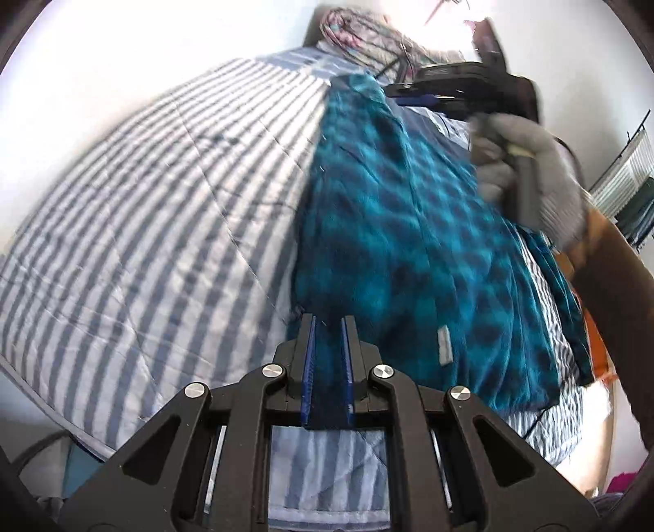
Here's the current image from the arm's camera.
Query: Check whether the point at (409, 246) lies at a greater depth than the bed at (143, 229).
Result: yes
Query: Let me know the depth of the spot at (188, 297). Answer in centimeters.
Result: The camera is 16.5 cm from the spot at (188, 297).
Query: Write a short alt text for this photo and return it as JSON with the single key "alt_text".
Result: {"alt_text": "Two black grippers, one in a gloved hand, over a teal checked garment on a striped bed"}
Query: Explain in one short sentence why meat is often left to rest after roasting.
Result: Resting helps the meat keep more of its juices when it is cut.
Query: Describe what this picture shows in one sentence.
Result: A black two-jawed gripper is held over a teal and black checked garment lying on a bed with blue-and-white striped bedding, while a gloved hand holds another black gripper device on the right.
